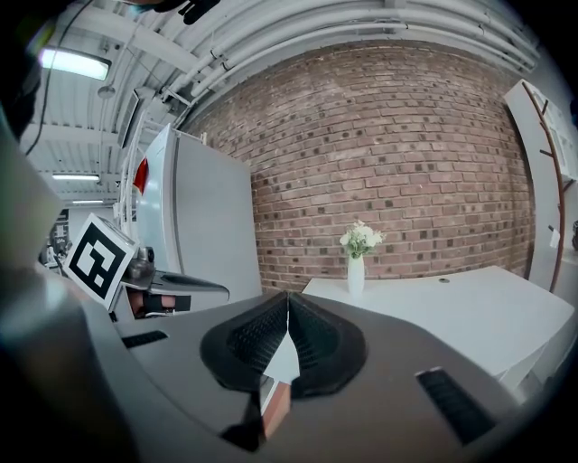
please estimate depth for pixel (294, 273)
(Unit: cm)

86.2cm.

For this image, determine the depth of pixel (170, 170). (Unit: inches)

15.1in.

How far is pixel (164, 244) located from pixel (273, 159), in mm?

777mm.

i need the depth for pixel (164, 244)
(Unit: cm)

37.0cm.

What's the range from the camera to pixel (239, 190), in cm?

76.1cm.

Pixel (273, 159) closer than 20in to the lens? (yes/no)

No.

